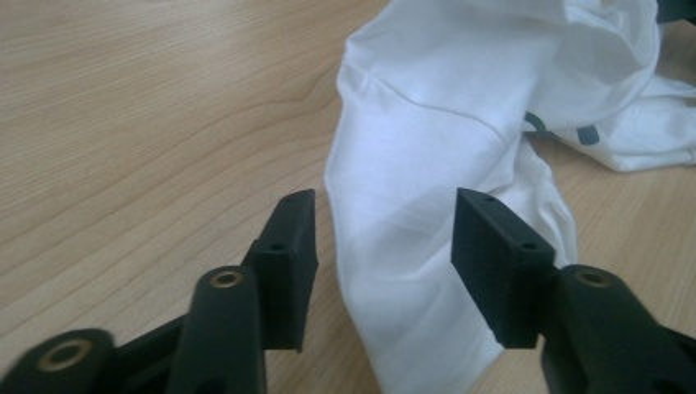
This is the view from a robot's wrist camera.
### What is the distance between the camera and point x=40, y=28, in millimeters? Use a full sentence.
From the viewpoint of this photo, point x=40, y=28 is 177 mm away.

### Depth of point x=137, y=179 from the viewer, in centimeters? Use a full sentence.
Along the camera's viewing axis, point x=137, y=179 is 14.5 cm out.

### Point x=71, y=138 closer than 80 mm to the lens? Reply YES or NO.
NO

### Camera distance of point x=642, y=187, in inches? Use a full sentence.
From the lens, point x=642, y=187 is about 7.8 in away.

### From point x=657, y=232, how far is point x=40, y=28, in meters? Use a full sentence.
The direct distance between point x=657, y=232 and point x=40, y=28 works out to 0.330 m.

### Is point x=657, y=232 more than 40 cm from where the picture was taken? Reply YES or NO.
NO

